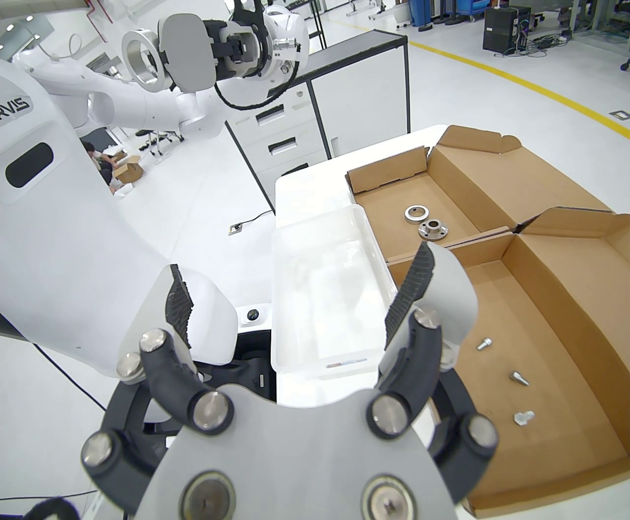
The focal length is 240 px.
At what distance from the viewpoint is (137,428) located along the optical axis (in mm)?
66

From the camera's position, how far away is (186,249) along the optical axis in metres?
2.152

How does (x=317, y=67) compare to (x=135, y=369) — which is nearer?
(x=135, y=369)

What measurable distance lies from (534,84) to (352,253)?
9.834 ft

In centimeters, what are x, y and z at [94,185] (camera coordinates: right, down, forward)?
(-30.2, -9.4, 32.9)

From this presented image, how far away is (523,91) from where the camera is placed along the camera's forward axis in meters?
1.965

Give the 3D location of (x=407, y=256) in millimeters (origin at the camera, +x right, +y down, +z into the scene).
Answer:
(175, 10, 399)

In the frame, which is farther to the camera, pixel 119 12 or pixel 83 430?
pixel 119 12

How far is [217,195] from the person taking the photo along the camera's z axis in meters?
2.592

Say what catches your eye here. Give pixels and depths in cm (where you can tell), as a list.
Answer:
- smaller ring [415,215]
- flanged bushing [433,229]: 47.2 cm

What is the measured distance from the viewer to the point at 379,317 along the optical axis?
41.3 cm

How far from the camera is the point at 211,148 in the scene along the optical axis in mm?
3696

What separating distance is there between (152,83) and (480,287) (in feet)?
1.700

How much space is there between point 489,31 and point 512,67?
35.18 inches

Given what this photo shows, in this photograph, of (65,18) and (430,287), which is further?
(65,18)

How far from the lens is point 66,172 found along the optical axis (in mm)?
282

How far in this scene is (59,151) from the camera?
27.4cm

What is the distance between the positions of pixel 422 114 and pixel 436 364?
2847 millimetres
